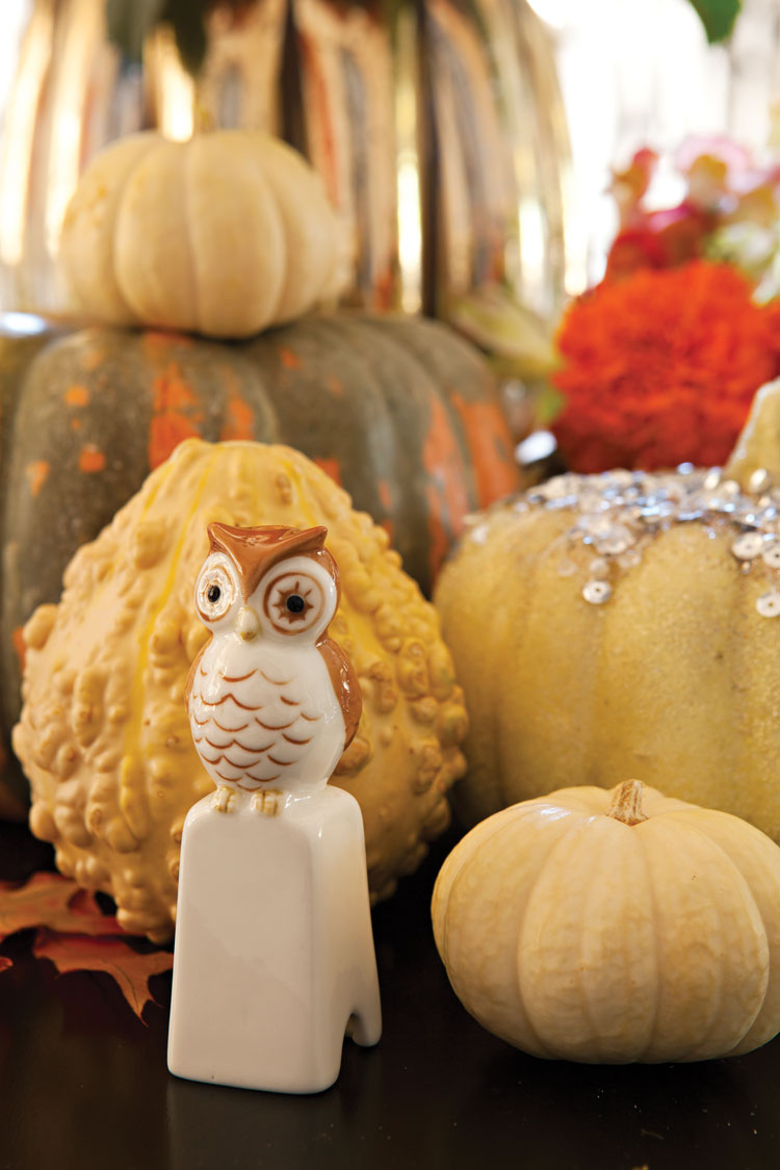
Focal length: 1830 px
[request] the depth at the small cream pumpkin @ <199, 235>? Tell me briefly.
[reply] The distance between the lens and the small cream pumpkin @ <199, 235> is 54.3 centimeters.
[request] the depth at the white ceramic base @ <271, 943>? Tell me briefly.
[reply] The distance between the lens and the white ceramic base @ <271, 943> is 39.7 centimeters.
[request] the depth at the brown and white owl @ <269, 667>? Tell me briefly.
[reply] The distance between the lens and the brown and white owl @ <269, 667> is 38.8 centimeters.
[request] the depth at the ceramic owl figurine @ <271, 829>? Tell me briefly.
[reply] The distance between the lens and the ceramic owl figurine @ <271, 829> is 39.6 centimeters.
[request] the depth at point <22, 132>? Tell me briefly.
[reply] The distance between the lens and point <22, 132> is 67.4 centimeters.
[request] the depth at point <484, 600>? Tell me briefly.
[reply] The distance between the lens and point <484, 600> is 52.0 centimeters.
